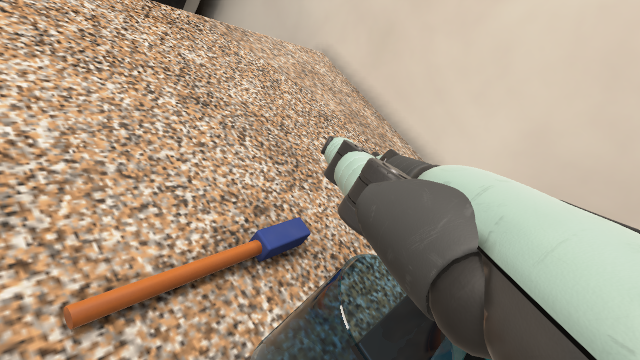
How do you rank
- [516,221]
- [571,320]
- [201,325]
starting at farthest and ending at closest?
[201,325] > [516,221] > [571,320]

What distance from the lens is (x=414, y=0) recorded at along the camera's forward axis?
2.939ft

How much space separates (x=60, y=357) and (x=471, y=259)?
0.268 metres

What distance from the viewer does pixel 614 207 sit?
708 mm

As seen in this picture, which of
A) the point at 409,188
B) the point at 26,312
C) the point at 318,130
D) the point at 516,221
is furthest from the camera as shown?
the point at 318,130

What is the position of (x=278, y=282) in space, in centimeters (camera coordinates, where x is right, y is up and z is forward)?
(-4.4, -10.7, 37.0)

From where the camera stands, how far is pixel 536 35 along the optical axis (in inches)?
29.63

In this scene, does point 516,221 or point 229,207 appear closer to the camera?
point 516,221

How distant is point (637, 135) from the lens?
0.676 m

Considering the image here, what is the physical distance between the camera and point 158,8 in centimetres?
64.3

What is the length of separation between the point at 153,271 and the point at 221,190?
0.134 meters

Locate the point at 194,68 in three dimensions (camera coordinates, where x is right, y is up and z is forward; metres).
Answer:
(-0.203, 0.180, 0.571)

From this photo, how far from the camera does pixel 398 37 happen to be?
36.66 inches

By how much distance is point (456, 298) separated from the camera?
70 mm

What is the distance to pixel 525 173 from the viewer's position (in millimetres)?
794

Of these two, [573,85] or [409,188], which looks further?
[573,85]

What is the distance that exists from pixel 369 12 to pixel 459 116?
1.260 feet

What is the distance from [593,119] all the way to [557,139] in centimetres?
7.0

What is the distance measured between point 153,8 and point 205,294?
1.818ft

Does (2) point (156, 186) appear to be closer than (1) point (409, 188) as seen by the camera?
No

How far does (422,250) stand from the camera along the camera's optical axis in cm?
7.9

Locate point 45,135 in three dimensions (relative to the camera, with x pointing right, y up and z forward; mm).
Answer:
(-257, 42, 330)

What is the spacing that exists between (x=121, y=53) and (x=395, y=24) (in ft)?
2.272
